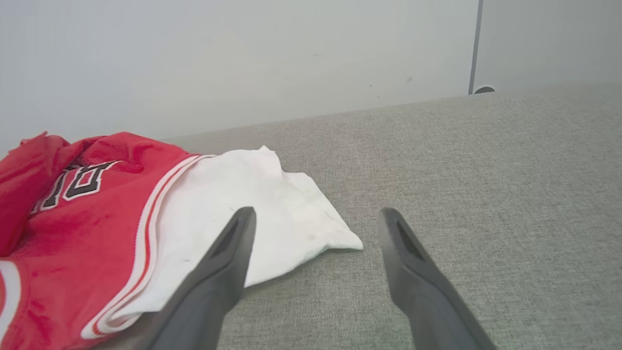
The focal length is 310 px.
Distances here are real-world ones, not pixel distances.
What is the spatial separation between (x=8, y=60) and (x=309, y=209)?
1.902ft

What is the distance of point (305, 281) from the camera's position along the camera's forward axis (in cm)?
17.3

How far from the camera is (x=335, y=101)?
1.664 ft

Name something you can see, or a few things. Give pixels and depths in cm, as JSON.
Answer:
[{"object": "pale wall", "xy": [194, 30], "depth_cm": 44.5}, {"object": "sleeve", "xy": [272, 218], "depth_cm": 18.0}]

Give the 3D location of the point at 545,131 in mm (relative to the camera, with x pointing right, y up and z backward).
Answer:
(183, 34, -240)

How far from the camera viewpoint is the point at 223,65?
47.3 cm

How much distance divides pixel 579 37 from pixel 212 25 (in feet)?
1.89

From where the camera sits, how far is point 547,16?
1.522ft

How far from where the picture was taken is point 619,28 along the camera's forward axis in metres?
0.47

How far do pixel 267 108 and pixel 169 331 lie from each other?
1.552 ft

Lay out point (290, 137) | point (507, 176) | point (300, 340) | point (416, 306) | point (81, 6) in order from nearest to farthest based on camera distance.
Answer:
1. point (416, 306)
2. point (300, 340)
3. point (507, 176)
4. point (290, 137)
5. point (81, 6)

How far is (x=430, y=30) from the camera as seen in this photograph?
44.6cm

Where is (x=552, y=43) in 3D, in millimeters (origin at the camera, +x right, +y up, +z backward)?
(392, 212, -487)

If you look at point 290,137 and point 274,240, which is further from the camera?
point 290,137

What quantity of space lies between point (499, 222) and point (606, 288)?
53 millimetres

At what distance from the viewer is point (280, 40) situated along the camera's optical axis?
1.490 feet

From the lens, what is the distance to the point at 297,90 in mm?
497

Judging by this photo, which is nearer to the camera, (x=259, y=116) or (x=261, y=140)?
(x=261, y=140)
